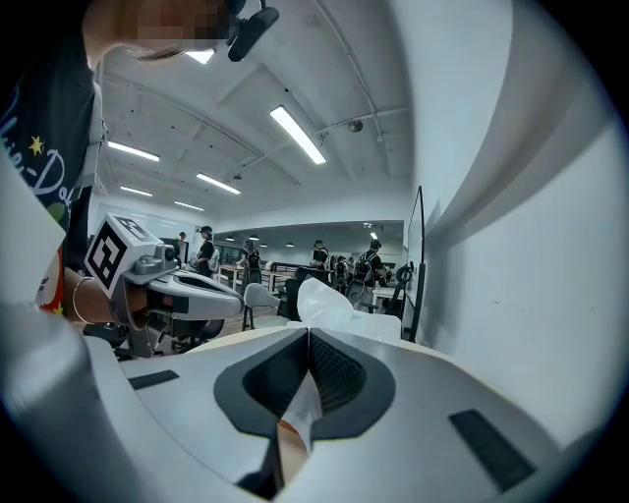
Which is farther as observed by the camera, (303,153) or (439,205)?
(303,153)

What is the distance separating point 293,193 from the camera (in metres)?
4.14

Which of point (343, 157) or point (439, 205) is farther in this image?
point (343, 157)

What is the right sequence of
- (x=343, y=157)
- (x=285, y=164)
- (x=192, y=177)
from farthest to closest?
(x=192, y=177), (x=285, y=164), (x=343, y=157)

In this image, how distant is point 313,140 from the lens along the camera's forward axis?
190.2 centimetres

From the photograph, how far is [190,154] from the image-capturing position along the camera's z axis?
2747 mm

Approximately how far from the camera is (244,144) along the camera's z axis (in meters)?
2.51

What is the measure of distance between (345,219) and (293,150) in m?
1.93

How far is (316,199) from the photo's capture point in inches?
148.45

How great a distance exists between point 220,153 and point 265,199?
2002 mm

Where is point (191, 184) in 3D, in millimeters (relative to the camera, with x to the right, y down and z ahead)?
(-4463, -2512, 4216)

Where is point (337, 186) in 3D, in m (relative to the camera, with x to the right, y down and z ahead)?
(0.607, -1.677, 3.507)

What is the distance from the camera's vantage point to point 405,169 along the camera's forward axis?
2.50 metres

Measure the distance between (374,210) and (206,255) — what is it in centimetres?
334.2

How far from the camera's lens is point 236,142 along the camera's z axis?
2568 millimetres

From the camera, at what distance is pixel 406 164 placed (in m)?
2.36

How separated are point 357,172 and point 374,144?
0.94m

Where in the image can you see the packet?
(331, 309)
